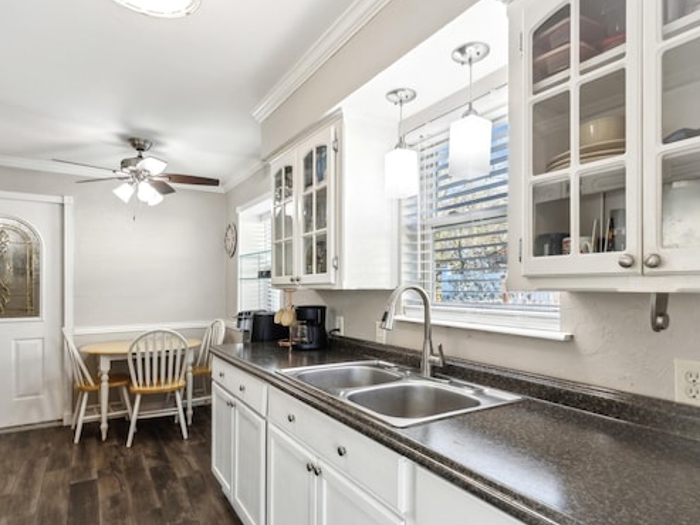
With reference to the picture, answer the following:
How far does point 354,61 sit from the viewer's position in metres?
1.91

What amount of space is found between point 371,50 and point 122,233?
3.44 m

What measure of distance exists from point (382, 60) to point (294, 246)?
3.76 feet

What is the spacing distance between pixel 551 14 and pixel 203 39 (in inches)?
60.5

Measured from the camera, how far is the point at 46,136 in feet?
10.6

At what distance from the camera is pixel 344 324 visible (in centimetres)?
255

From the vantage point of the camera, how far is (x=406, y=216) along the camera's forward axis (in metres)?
2.25

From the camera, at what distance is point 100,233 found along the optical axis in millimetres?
4122

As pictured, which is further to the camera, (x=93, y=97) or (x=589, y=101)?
(x=93, y=97)

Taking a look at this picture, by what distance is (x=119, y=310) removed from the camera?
422 cm

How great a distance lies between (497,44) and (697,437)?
4.39ft

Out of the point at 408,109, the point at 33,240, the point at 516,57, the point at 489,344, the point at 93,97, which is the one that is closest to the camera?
the point at 516,57

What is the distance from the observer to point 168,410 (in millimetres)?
3924

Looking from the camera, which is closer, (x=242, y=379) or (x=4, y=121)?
(x=242, y=379)

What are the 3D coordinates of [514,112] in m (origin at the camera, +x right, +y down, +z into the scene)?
(0.47, -0.43, 1.25)

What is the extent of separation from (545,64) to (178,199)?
4.10 metres

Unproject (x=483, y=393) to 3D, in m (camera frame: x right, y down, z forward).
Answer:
(0.47, 0.47, 1.53)

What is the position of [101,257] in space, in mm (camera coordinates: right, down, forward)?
(-2427, -46, 4128)

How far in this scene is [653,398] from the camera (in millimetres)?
1188

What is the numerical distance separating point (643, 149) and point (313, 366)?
1487 millimetres

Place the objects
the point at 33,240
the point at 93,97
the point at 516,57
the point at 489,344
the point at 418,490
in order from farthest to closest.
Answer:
the point at 33,240, the point at 93,97, the point at 489,344, the point at 516,57, the point at 418,490

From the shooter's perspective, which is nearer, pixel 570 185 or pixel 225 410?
pixel 570 185

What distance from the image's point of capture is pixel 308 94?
2283 millimetres
